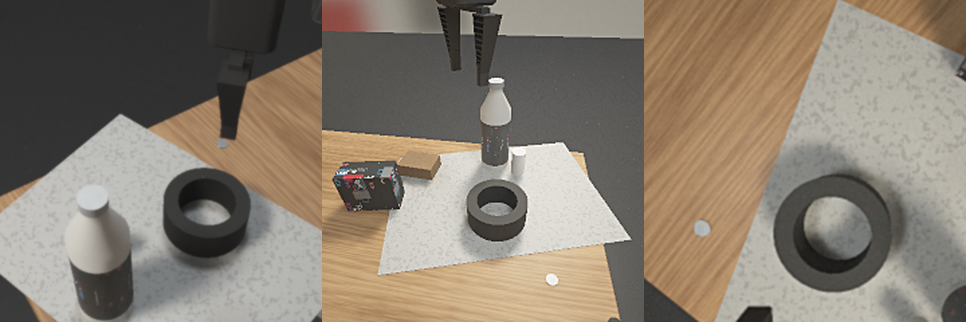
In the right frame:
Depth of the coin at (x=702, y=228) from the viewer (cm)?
42.2 centimeters
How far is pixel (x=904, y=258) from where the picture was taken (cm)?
37.2 centimeters
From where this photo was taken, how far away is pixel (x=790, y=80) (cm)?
39.8 centimeters
